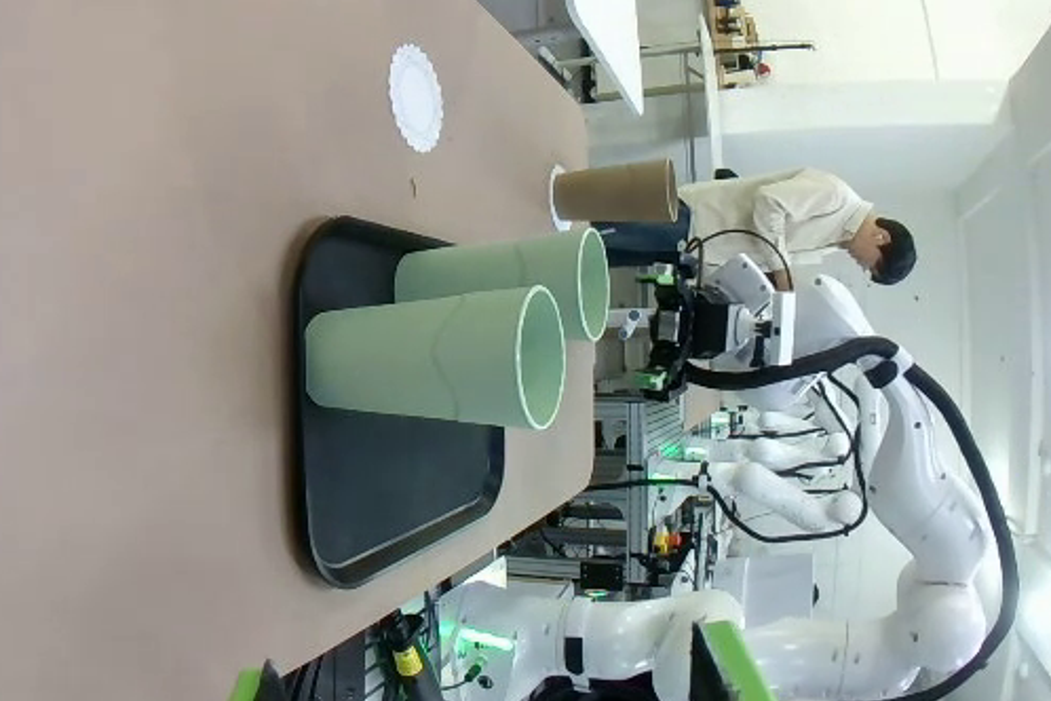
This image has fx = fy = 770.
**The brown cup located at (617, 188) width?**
Approximately 7.7cm.

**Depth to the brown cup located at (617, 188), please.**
Approximately 97.1cm.

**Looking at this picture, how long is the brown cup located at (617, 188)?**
Approximately 16.6cm.

